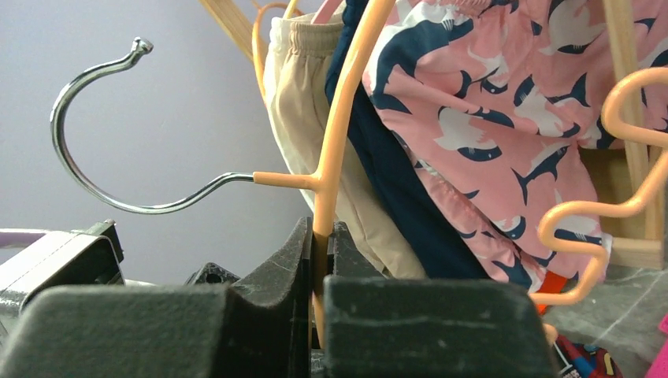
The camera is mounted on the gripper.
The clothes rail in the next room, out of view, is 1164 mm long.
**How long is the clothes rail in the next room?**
1164 mm

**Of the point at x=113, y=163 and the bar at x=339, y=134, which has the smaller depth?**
The bar at x=339, y=134, I think.

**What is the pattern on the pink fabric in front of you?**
Sharks in white and navy

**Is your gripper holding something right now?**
Yes, it is.

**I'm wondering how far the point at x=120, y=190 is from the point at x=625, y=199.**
approx 903 mm

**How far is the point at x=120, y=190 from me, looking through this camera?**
Around 696 mm.

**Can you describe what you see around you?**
A light orange hanger with a shiny metal hook is held between my dark gripper fingers. Behind it hang several garments, including cream, navy and patterned pink ones, near some pale wooden bars. A plain grey surface fills the left of the background.

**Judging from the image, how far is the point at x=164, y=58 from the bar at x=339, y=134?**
Close to 753 mm.

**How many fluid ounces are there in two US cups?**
There are 16 US fluid ounces in two US cups.

